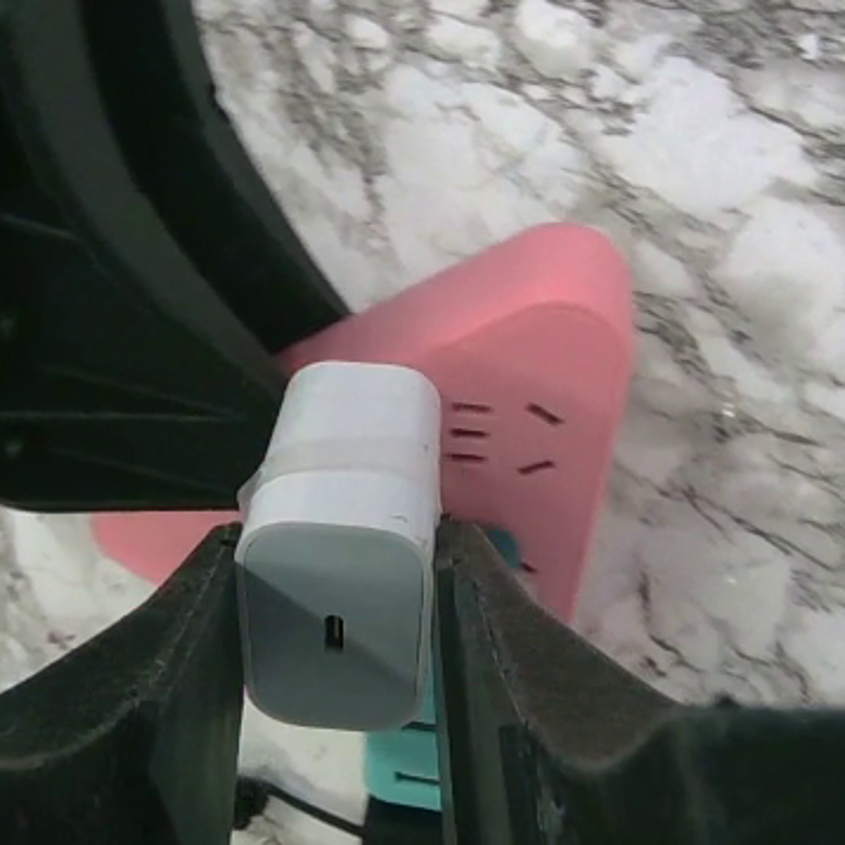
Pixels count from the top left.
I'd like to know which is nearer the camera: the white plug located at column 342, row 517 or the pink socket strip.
It's the white plug.

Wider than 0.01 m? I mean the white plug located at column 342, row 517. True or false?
True

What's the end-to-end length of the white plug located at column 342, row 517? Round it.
0.06 m, roughly.

